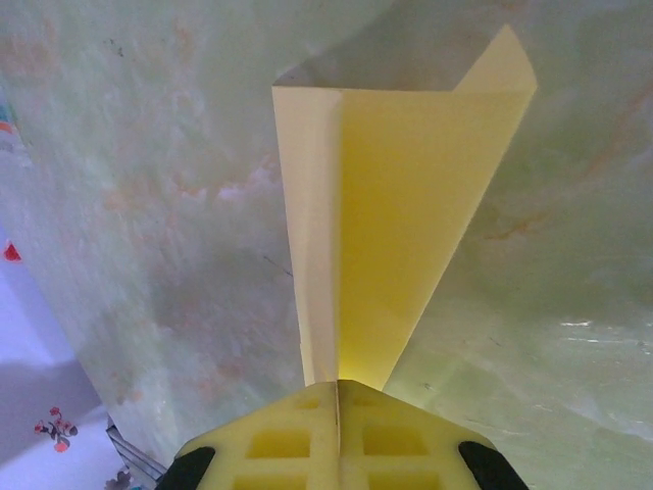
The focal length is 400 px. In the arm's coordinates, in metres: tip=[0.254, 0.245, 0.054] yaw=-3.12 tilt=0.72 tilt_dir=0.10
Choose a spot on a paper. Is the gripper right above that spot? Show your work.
Paper: at (398, 204)
Going straight down, the gripper lands at: (426, 314)
Offset right in the image ≈ -0.010 m
Offset up in the image ≈ 0.034 m
Image right, in the arm's axes = (cos(yaw), sin(yaw)) = (cos(-3.12), sin(-3.12)) = (-1.000, -0.022)
Image up, in the arm's axes = (-sin(yaw), cos(yaw)) = (0.022, -1.000)
Move = offset right × image right + offset up × image up = -0.010 × (-1.000, -0.022) + 0.034 × (0.022, -1.000) = (0.011, -0.034) m
Target = tip + move = (0.254, 0.245) + (0.011, -0.034) = (0.265, 0.211) m
Distance to move = √(0.011² + (-0.034)²) = 0.036 m
Lined up (within 0.02 m)? 0.036 ≥ 0.02, so no
